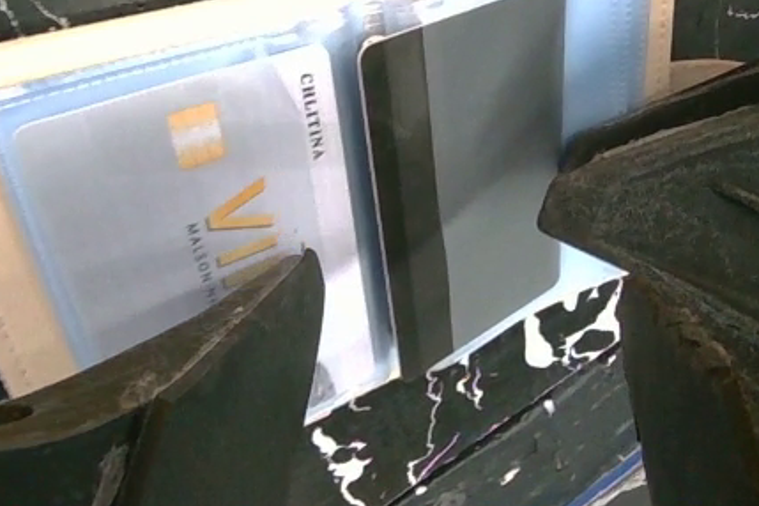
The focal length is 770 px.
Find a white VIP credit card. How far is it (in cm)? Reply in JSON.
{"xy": [168, 158], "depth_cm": 13.3}
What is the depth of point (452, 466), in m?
0.235
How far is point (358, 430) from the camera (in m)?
0.202
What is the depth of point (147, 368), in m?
0.089
